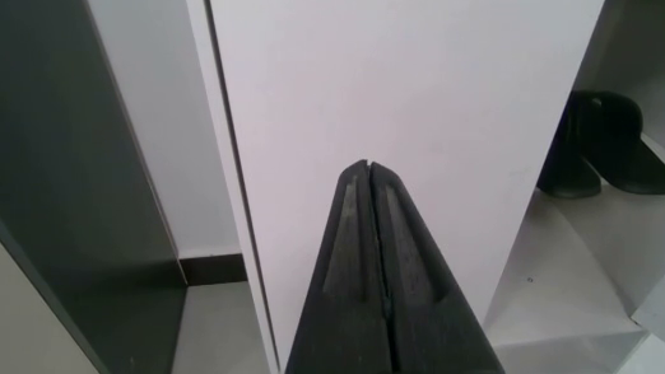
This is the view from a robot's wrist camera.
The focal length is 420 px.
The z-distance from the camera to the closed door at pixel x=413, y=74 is 26.7 cm.
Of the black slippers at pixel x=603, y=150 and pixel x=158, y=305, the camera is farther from pixel x=158, y=305.
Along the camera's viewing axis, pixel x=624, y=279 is 55.0 cm out.
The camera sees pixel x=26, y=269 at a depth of 34.0 cm.
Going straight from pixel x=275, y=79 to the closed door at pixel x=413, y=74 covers 8.6 cm.
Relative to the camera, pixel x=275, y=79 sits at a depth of 25.6 cm.
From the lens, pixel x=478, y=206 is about 35.1 cm away.
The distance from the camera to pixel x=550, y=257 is 61.4 cm.
